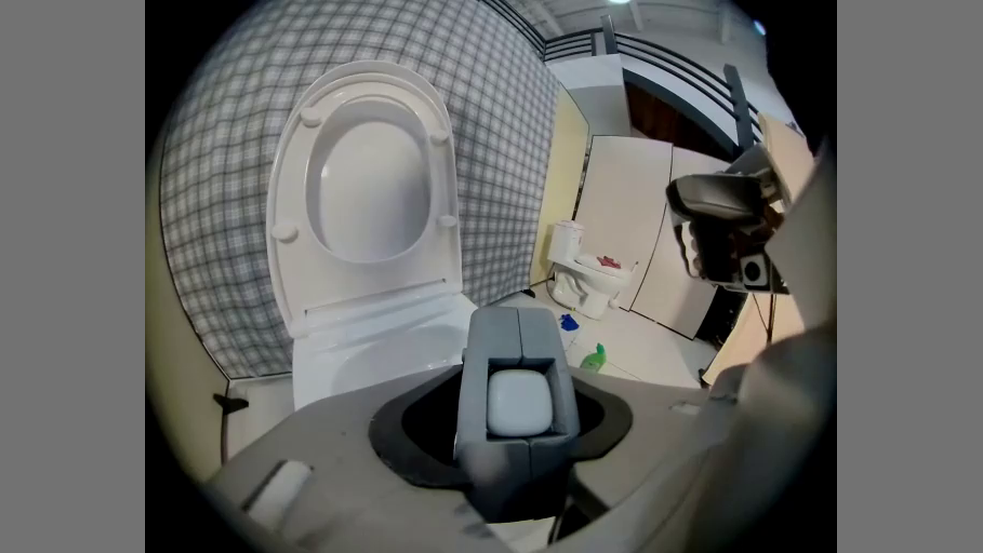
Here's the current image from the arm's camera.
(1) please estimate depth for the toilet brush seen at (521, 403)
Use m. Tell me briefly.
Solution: 0.066 m from the camera.
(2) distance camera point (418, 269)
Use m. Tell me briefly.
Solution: Depth: 0.326 m.
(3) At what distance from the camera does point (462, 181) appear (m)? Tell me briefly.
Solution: 0.603 m, roughly.
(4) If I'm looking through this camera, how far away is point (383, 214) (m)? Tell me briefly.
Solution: Estimated at 0.284 m.
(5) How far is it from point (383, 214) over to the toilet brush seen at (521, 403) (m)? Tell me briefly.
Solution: approx 0.377 m
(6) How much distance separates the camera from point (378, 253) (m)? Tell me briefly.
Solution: Around 0.292 m.
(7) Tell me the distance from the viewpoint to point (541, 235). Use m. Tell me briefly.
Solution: It's roughly 1.236 m from the lens.
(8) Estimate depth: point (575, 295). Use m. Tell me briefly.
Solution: Roughly 1.225 m from the viewpoint.
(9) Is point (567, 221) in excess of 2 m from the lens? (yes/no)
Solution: no
